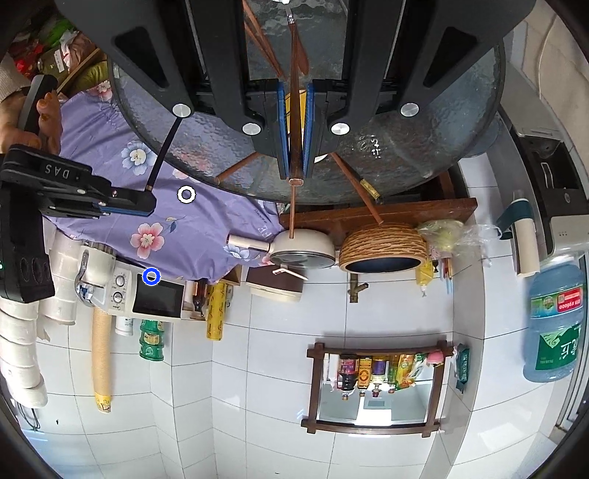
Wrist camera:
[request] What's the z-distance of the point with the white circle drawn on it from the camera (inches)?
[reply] 31.1 inches.
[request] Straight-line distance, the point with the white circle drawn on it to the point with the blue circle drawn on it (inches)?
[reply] 18.7 inches.
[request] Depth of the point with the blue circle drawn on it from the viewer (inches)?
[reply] 36.6 inches.
